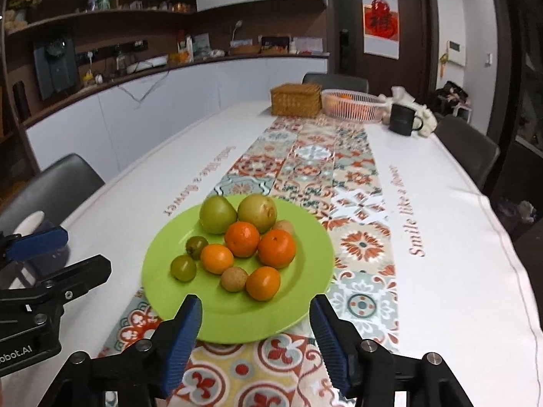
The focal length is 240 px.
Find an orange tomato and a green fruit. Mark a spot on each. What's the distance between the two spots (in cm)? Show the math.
Orange tomato: pixel (242, 236), depth ≈ 24.9 cm
Green fruit: pixel (217, 214), depth ≈ 27.8 cm
Gap across the image ≈ 4.2 cm
Depth gap = 27.8 - 24.9 = 2.9 cm
Straight-line distance = sqrt(gap across the image^2 + depth gap^2) = sqrt(4.2^2 + 2.9^2) = 5.1 cm
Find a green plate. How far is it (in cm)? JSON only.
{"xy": [233, 319], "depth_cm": 20.7}
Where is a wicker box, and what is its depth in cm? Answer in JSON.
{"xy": [291, 99], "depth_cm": 68.0}
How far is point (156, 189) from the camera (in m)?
0.42
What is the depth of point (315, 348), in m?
0.19
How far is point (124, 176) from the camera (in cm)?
48.7
